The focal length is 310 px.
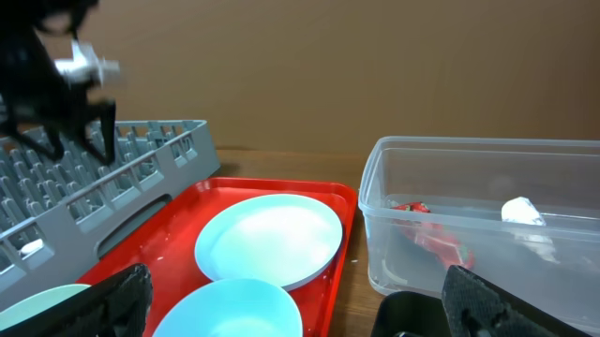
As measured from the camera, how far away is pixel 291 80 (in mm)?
606

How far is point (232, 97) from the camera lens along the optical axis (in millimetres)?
670

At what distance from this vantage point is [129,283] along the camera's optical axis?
8.3 cm

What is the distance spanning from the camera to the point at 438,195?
1.381ft

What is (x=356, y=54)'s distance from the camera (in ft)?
1.780

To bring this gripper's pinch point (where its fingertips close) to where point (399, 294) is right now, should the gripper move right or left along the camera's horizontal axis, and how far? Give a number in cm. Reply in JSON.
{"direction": "right", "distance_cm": 8.7}

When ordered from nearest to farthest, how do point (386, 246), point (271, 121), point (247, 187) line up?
point (386, 246)
point (247, 187)
point (271, 121)

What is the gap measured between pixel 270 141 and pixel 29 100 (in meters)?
0.442

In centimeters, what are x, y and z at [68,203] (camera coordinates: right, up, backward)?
(-27.9, -4.4, -36.9)

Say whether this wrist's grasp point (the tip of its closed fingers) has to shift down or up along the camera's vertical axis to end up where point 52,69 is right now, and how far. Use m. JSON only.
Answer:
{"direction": "up", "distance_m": 0.133}

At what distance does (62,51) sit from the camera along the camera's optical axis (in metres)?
0.773

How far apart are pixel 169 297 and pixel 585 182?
19.25 inches

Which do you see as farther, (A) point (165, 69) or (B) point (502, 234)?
(A) point (165, 69)

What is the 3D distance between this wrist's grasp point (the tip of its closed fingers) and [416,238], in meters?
0.201

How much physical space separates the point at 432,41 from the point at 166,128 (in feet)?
1.762

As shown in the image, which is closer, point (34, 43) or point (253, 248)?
point (34, 43)

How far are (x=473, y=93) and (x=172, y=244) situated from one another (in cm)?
52.7

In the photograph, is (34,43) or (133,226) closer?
(34,43)

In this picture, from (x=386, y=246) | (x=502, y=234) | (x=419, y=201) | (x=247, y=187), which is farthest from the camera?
(x=247, y=187)

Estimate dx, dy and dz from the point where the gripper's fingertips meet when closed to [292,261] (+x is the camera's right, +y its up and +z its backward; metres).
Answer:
(-0.005, -0.076, -0.264)

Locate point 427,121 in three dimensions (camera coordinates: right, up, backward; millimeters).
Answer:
(238, 84, -551)

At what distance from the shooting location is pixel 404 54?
0.516m

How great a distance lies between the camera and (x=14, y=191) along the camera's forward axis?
20.15 inches

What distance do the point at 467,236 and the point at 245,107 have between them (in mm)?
530

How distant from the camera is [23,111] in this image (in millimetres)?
301

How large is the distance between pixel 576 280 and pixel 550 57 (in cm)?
37.0

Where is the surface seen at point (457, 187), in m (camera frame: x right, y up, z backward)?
(0.215, -0.027, -0.407)
